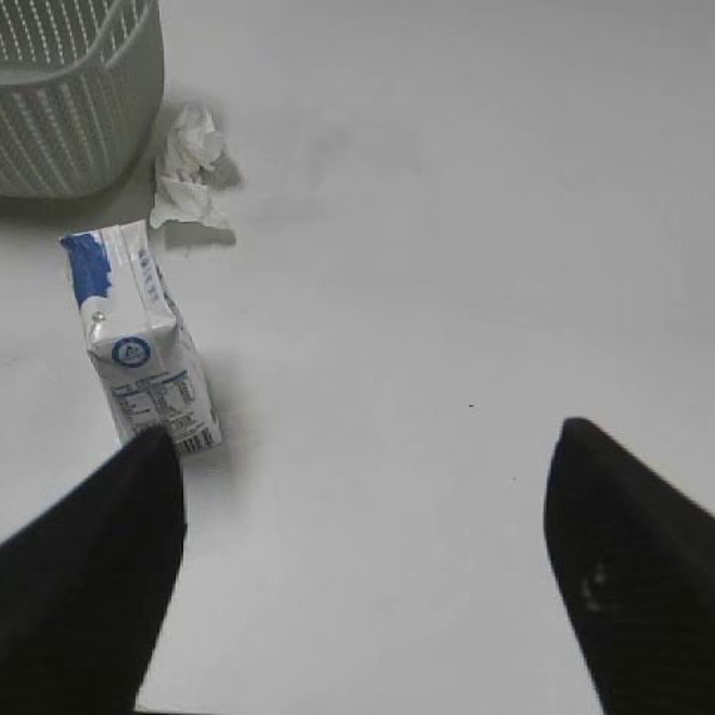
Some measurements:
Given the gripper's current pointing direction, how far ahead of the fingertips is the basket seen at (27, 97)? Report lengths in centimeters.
28
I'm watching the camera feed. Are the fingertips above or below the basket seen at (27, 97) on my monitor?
below
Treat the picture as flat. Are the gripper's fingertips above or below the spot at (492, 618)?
above
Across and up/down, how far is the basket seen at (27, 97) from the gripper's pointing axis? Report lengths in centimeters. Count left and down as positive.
+16, -3
